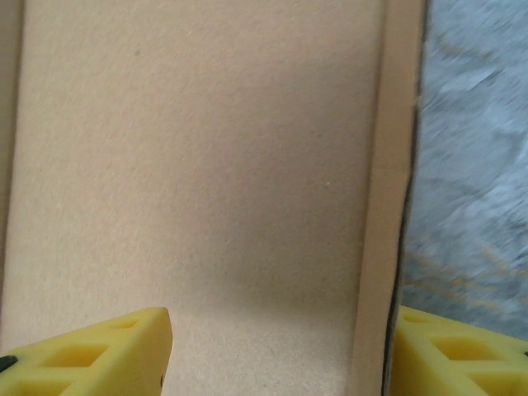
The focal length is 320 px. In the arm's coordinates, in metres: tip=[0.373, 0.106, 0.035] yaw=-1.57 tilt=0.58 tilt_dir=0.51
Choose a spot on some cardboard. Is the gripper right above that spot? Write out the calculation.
Cardboard: at (193, 150)
Spot straight below the gripper: (284, 303)
Gap right in the picture ≈ -0.033 m
Gap up in the picture ≈ 0.055 m
Picture right, in the arm's axes = (cos(yaw), sin(yaw)) = (cos(-1.57), sin(-1.57)) = (0.001, -1.000)
Picture up, in the arm's axes = (-sin(yaw), cos(yaw)) = (1.000, 0.001)
Move = gap right × picture right + gap up × picture up = -0.033 × (0.001, -1.000) + 0.055 × (1.000, 0.001) = (0.055, 0.033) m
New position = tip + move = (0.373, 0.106) + (0.055, 0.033) = (0.428, 0.139) m
Distance to move = √(0.055² + 0.033²) = 0.064 m
Lined up (within 0.02 m)? 0.064 ≥ 0.02, so no
